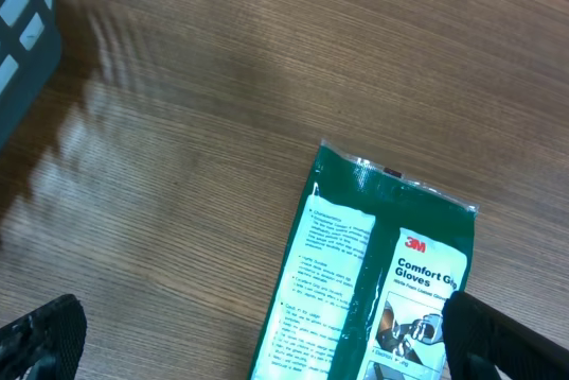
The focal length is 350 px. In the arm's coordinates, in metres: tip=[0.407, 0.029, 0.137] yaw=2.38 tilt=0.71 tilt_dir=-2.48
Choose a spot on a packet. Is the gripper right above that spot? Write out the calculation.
Packet: at (375, 269)
Going straight down, the gripper lands at: (236, 291)
Offset right in the image ≈ 0.095 m
Offset up in the image ≈ 0.016 m
Image right, in the arm's axes = (cos(yaw), sin(yaw)) = (cos(2.38), sin(2.38)) = (-0.724, 0.690)
Image up, in the arm's axes = (-sin(yaw), cos(yaw)) = (-0.690, -0.724)
Move = offset right × image right + offset up × image up = 0.095 × (-0.724, 0.690) + 0.016 × (-0.690, -0.724) = (-0.080, 0.054) m
New position = tip + move = (0.407, 0.029) + (-0.080, 0.054) = (0.327, 0.083) m
Distance to move = √((-0.080)² + 0.054²) = 0.097 m
Lined up (within 0.02 m)? 0.097 ≥ 0.02, so no
